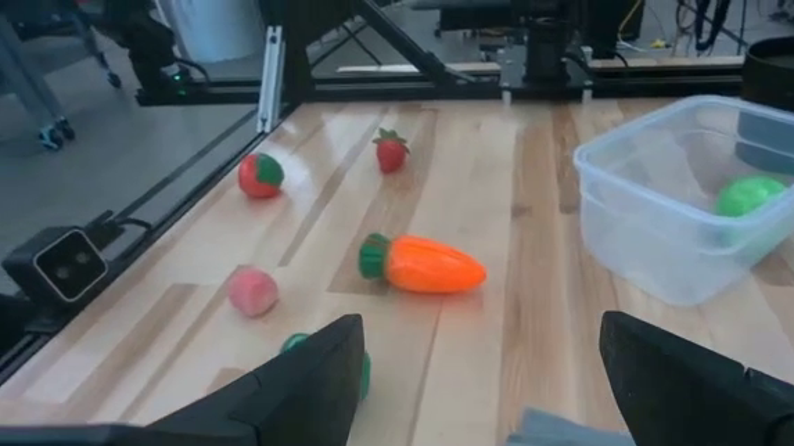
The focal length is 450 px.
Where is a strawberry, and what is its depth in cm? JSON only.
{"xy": [391, 143], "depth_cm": 47.1}
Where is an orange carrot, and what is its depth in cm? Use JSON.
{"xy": [426, 268], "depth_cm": 31.1}
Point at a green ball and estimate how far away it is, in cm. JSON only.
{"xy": [751, 191], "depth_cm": 32.3}
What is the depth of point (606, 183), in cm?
28.3
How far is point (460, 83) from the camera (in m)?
0.631
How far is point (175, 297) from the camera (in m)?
0.346
